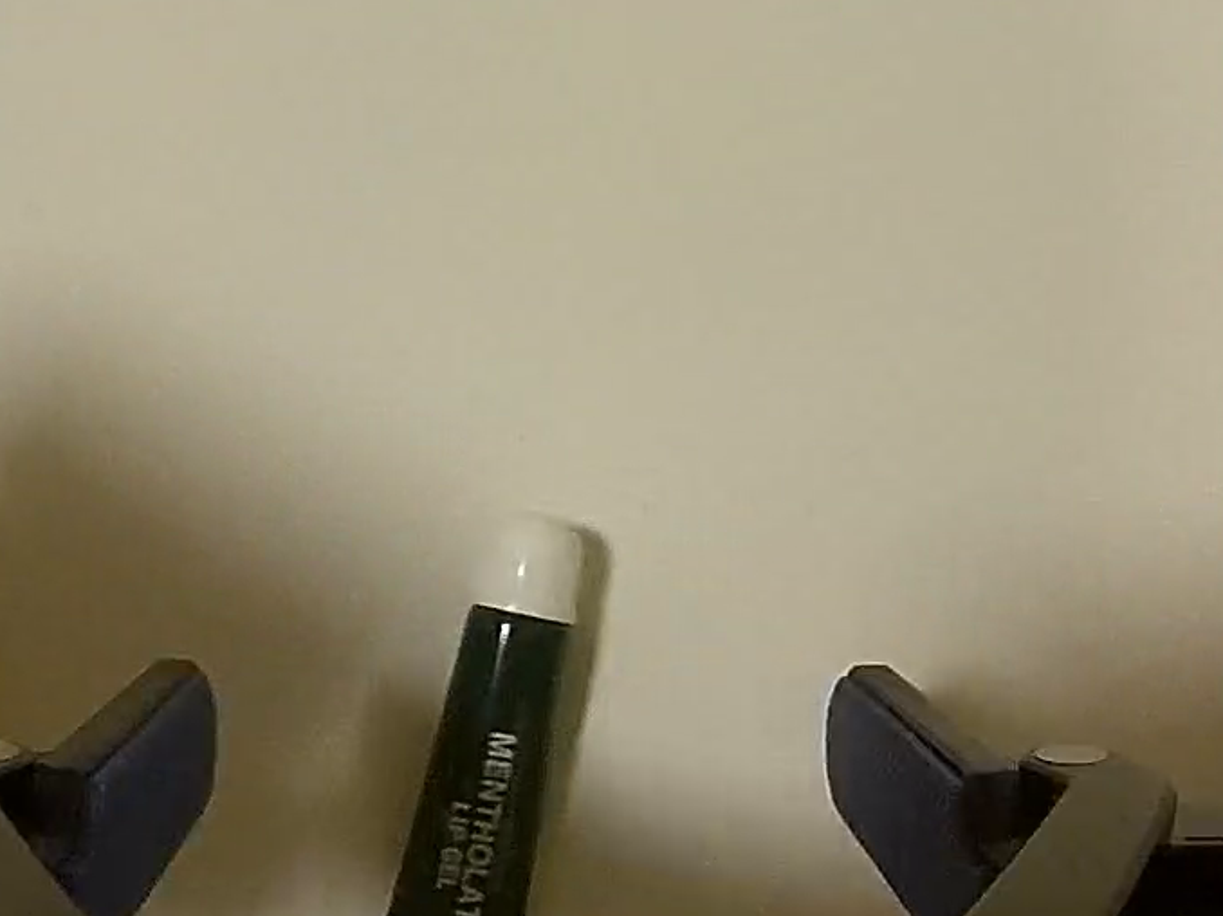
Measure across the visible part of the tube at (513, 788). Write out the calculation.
Real size ≈ 2.0 cm
Edge pixels: (426, 772), (561, 798)
Apparent size = √((561 - 426)² + (798 - 772)²) = 137 px
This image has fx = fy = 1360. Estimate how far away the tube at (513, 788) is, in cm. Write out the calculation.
Distance from the camera = focal length · real size / apparent size = 1360 · 2.0 / 137 = 19.9 cm
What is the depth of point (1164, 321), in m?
0.205
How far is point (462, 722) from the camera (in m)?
0.193
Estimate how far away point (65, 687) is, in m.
0.210
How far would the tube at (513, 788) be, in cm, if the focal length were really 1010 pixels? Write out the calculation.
Distance from the camera = focal length · real size / apparent size = 1010 · 2.0 / 137 = 14.7 cm
